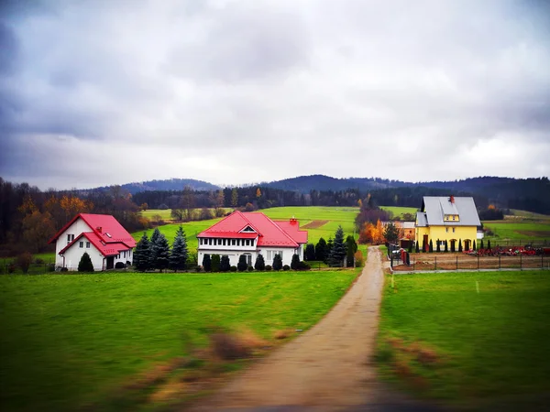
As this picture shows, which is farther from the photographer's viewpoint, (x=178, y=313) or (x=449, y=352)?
(x=178, y=313)

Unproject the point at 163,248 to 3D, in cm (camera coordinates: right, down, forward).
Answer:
(-1154, 442, 3847)

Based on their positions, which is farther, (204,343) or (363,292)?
(363,292)

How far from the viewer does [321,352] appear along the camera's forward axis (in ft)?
28.1

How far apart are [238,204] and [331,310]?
63411mm

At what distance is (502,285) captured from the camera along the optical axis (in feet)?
62.6

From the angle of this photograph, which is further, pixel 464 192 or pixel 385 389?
pixel 464 192

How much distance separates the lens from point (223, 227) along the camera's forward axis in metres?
41.0

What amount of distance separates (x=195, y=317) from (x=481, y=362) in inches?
333

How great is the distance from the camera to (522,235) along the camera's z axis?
4178 centimetres

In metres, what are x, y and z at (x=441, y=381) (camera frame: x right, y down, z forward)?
(2.99, 3.16, 6.68)

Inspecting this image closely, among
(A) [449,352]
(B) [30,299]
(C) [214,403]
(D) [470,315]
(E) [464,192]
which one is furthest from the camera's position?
(E) [464,192]

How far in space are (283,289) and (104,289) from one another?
961cm

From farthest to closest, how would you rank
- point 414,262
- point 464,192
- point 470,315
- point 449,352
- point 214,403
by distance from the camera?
1. point 464,192
2. point 414,262
3. point 470,315
4. point 449,352
5. point 214,403

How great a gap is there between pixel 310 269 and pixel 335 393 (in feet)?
103

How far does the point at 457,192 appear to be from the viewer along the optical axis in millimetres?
62219

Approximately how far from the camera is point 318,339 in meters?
9.77

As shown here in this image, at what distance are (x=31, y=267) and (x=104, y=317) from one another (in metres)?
32.4

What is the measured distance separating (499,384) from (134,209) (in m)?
67.2

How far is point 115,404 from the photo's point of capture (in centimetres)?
576

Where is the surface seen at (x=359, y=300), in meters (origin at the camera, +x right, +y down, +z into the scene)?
(3.67, 4.11, 16.06)

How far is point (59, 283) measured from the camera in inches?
898

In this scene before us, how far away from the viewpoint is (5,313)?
42.7 feet
